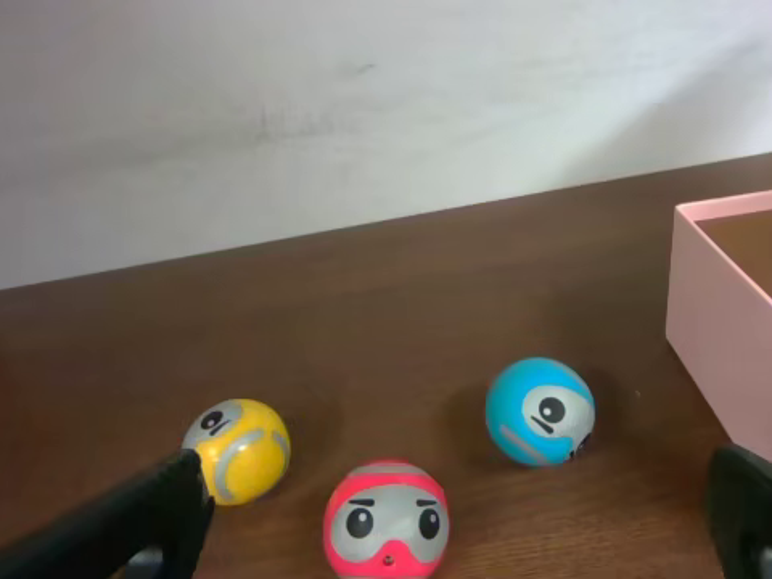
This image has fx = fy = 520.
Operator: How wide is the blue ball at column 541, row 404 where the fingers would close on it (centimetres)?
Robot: about 5.6 centimetres
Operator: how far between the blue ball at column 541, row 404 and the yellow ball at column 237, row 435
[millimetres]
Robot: about 161 millimetres
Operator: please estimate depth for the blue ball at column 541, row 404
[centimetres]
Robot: about 26.3 centimetres
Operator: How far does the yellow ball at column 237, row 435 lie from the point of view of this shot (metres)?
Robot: about 0.277 metres
